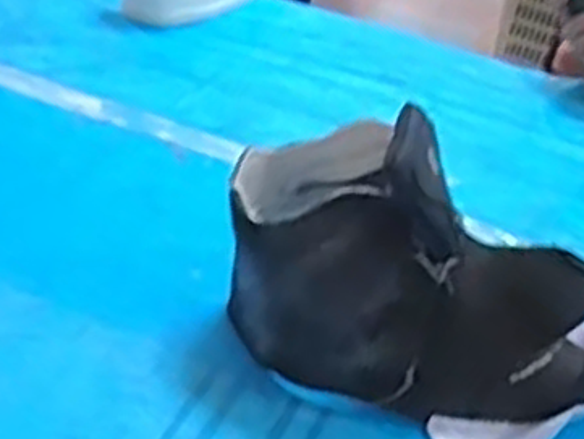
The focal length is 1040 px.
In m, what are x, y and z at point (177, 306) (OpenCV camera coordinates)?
(-0.082, 0.062, 0.744)

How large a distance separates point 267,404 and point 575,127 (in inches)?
24.78

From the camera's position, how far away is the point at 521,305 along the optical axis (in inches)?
26.54

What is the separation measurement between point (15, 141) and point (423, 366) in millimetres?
439

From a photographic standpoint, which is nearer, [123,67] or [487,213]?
[487,213]

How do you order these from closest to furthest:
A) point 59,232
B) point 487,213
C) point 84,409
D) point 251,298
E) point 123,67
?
point 84,409
point 251,298
point 59,232
point 487,213
point 123,67

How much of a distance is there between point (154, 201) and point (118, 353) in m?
0.209

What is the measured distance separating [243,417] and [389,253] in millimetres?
138

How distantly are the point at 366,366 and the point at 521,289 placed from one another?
109 mm

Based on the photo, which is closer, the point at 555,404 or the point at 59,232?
the point at 555,404

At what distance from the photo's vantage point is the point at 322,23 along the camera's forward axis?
129.9 centimetres

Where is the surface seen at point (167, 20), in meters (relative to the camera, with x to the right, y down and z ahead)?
(-0.150, -0.240, 1.246)

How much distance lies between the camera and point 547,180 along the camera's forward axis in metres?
1.042

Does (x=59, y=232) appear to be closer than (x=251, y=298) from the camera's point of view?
No

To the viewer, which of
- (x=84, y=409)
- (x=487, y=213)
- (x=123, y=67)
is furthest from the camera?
(x=123, y=67)

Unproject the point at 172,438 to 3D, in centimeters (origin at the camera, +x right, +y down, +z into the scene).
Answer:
(-7.3, 13.2, 63.3)

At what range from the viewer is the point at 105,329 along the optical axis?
2.315 feet

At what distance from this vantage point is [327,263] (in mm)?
655

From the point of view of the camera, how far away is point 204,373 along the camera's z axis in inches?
27.05

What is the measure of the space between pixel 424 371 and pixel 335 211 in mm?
119

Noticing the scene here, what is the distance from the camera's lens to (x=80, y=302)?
28.57 inches

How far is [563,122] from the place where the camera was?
3.877ft

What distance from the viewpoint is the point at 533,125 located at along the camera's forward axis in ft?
3.805
